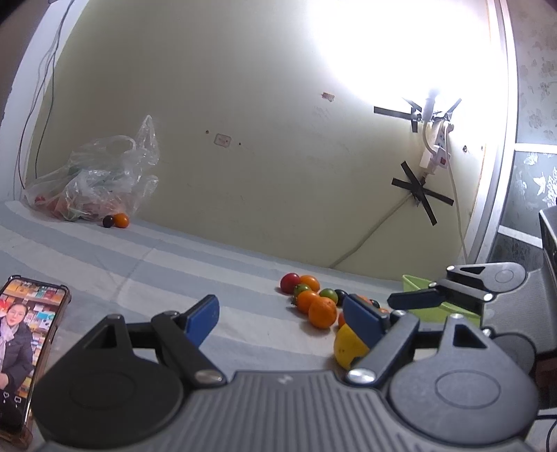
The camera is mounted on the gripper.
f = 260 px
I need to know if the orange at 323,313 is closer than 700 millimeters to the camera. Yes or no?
Yes.
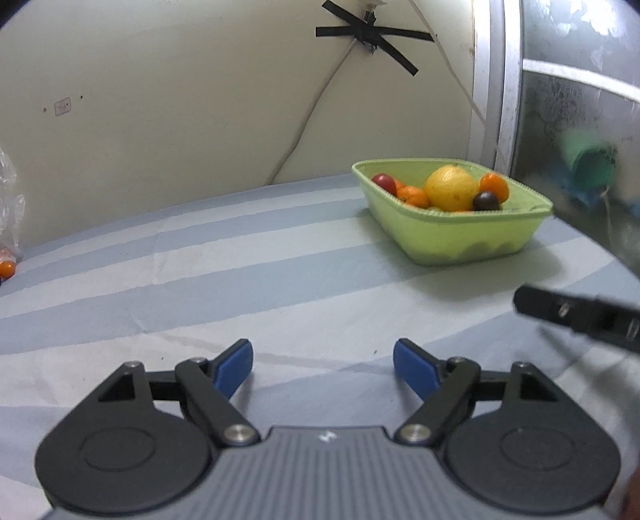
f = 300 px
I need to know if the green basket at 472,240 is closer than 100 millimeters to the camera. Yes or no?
No.
